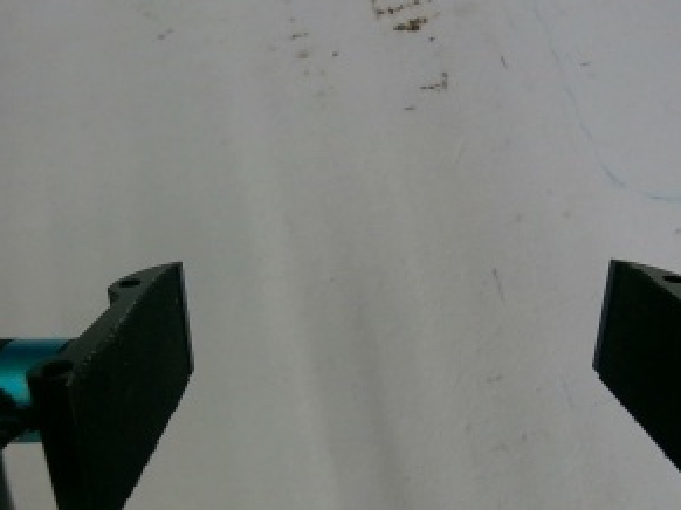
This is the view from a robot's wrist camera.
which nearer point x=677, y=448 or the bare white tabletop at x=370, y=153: Point x=677, y=448
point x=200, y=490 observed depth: 0.204 m
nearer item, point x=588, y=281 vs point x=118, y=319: Point x=118, y=319
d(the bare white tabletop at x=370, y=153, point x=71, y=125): 0.140 m
